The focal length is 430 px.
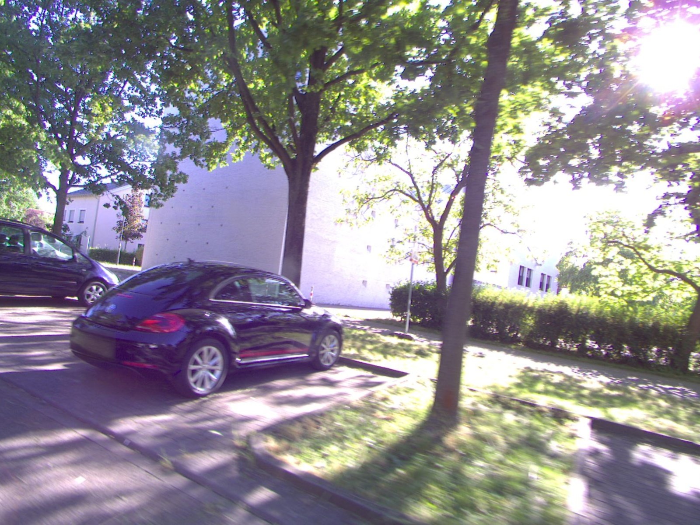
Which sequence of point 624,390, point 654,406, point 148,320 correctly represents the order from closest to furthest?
point 148,320 < point 654,406 < point 624,390

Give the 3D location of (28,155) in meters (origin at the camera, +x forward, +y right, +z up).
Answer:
(11.22, -8.50, 2.71)

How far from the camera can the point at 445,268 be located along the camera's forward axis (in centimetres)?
1789

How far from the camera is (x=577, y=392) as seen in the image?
7.89 meters

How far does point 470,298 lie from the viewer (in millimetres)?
4344

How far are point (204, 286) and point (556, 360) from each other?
446 inches

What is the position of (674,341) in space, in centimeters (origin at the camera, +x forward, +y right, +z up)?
(1349, 996, -234)

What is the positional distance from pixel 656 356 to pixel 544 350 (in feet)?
10.3

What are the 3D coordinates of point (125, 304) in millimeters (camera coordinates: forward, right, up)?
(4542, -2404, -432)

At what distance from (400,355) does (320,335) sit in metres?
2.88

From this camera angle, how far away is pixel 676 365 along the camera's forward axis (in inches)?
528

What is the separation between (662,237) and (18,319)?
1783cm

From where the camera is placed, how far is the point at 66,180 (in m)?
17.2

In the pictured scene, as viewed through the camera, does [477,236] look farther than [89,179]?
No

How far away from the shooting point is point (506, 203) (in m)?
16.4

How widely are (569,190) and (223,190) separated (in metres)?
23.4

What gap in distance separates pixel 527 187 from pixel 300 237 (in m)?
5.95

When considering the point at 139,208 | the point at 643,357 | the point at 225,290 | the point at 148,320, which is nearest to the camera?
the point at 148,320

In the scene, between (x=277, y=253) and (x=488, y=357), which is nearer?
(x=488, y=357)

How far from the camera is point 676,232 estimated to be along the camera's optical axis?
14177 mm

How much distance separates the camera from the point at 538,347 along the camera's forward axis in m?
15.2

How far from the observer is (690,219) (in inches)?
451
